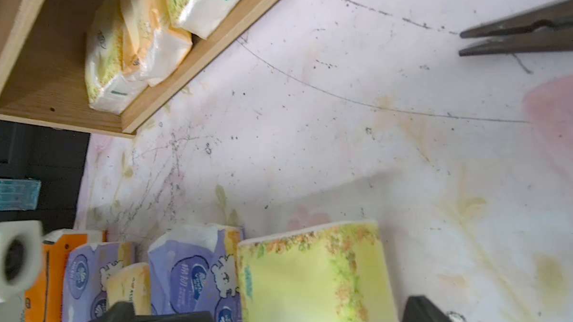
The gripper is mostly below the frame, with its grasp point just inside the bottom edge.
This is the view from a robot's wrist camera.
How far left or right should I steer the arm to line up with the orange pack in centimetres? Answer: left by 28.6cm
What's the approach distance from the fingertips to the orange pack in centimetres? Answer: 21.8cm
